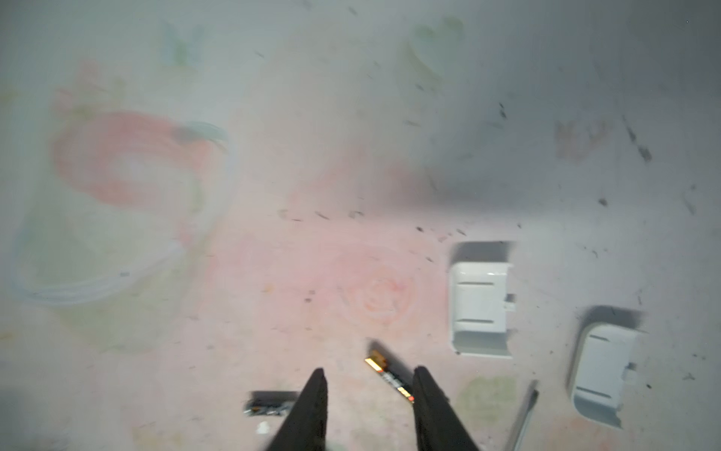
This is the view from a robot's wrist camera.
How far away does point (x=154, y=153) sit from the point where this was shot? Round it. 8 in.
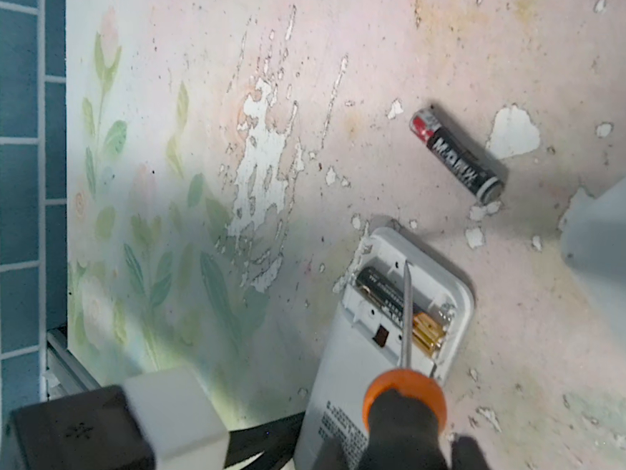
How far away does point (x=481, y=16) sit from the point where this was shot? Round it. 6 in.
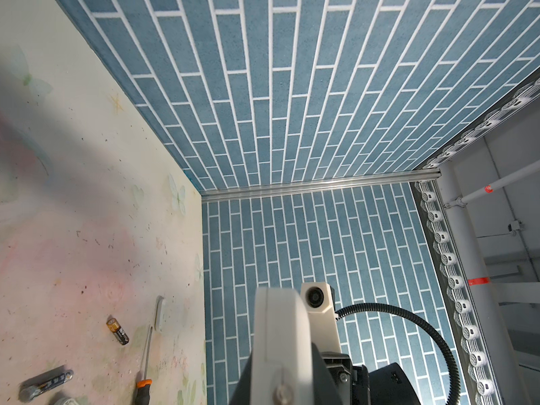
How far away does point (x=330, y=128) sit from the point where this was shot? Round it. 24 in.
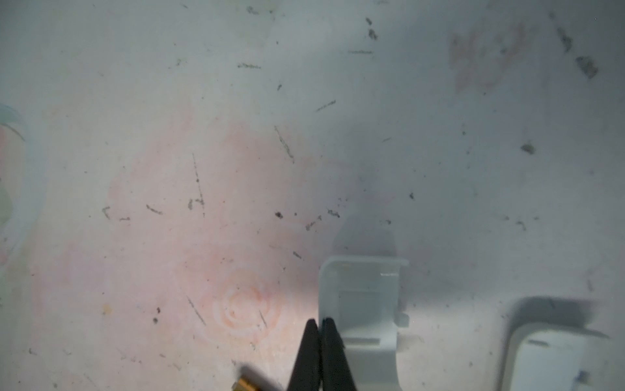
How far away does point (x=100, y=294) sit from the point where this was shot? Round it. 5 in.
